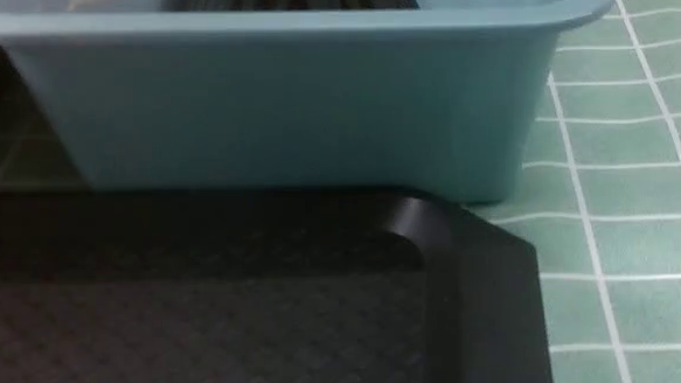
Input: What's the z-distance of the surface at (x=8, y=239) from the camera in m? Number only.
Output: 0.423
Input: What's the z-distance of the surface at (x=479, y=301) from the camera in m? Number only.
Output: 0.324
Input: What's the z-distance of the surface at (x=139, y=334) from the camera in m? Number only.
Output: 0.372
